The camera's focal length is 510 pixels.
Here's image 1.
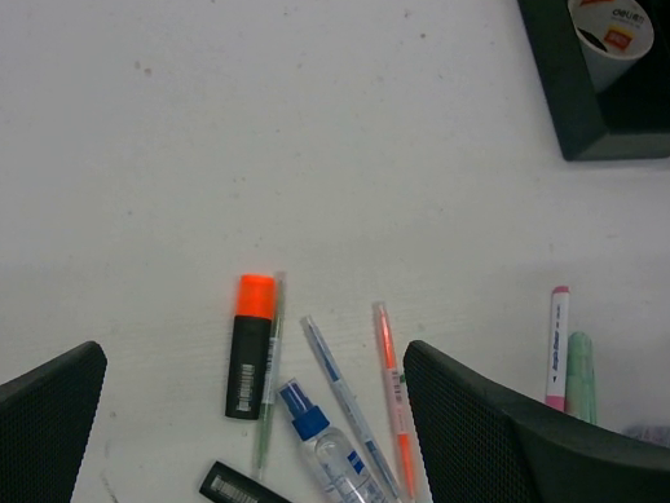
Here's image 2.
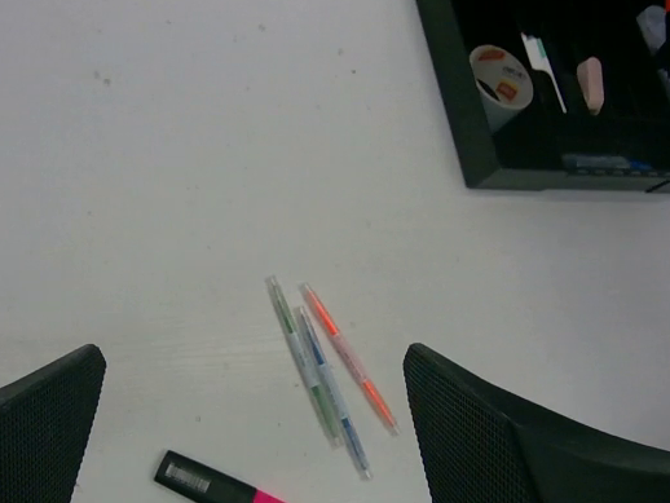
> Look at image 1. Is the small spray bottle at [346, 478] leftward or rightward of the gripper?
right
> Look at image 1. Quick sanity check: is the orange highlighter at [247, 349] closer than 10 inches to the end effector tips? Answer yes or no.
yes
